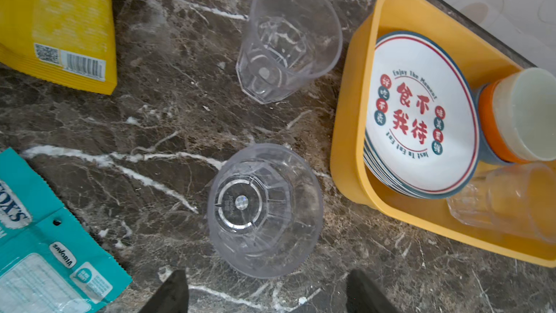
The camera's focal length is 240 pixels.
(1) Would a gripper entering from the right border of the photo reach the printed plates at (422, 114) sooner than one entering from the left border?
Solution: yes
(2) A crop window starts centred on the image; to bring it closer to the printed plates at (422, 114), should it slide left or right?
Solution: right
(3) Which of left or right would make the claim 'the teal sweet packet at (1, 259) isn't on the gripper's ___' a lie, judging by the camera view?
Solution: left
